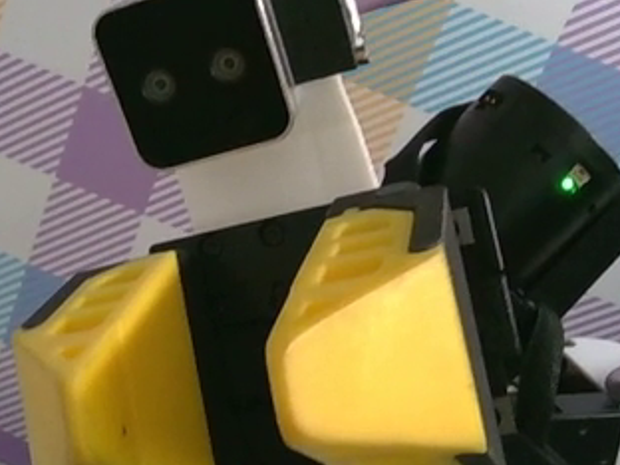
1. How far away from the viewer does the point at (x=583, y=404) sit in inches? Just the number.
11.3
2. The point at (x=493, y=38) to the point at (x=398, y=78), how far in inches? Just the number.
3.2
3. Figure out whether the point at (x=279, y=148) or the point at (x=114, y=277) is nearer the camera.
point at (x=114, y=277)
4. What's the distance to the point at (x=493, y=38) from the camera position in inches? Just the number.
25.1
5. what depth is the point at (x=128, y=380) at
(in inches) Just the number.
5.4
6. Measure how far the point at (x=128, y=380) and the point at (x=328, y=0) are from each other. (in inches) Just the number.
4.1
